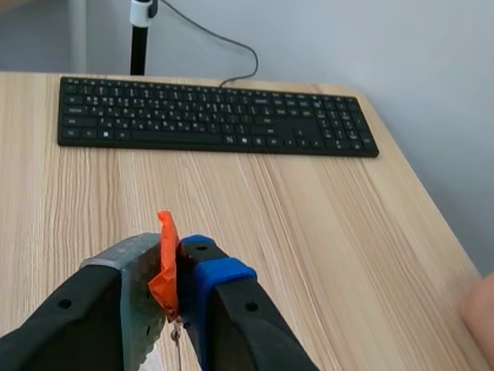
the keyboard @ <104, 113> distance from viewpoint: 22.0 in.
